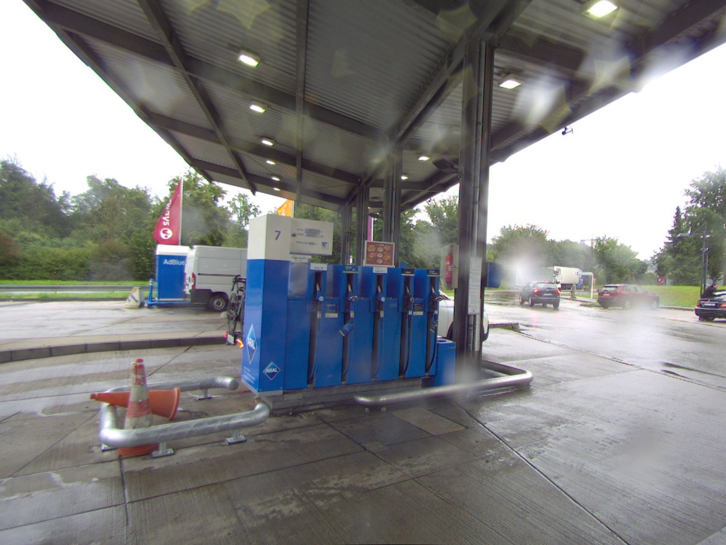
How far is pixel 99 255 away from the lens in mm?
39066

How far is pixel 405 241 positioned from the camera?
53.2 metres

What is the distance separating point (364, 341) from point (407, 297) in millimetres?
760

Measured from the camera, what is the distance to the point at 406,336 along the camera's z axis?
5.52 metres

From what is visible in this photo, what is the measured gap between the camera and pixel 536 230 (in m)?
76.2

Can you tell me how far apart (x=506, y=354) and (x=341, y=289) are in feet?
14.4

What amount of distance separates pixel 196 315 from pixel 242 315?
36.5ft

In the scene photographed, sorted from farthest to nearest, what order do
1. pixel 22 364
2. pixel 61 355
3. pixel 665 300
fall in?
pixel 665 300
pixel 61 355
pixel 22 364

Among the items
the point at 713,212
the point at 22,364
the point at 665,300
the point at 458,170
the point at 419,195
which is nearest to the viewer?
the point at 458,170

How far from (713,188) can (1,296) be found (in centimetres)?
6113

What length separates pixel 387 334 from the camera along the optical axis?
543 centimetres

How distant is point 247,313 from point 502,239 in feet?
236

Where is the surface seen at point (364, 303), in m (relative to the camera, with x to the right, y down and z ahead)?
(0.02, 0.35, 5.25)

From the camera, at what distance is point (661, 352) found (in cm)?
886

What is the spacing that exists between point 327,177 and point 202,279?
6.62 m

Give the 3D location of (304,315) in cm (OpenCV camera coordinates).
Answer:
(-63, 44, 489)

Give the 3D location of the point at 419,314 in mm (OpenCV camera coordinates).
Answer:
(725, 517, 5627)

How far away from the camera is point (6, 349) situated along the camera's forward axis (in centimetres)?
761

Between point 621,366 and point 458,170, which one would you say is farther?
point 621,366

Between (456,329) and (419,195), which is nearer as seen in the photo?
(456,329)

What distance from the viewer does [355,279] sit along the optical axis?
18.2ft

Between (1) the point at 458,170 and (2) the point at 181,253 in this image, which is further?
(2) the point at 181,253

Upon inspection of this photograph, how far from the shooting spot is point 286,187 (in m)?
22.2
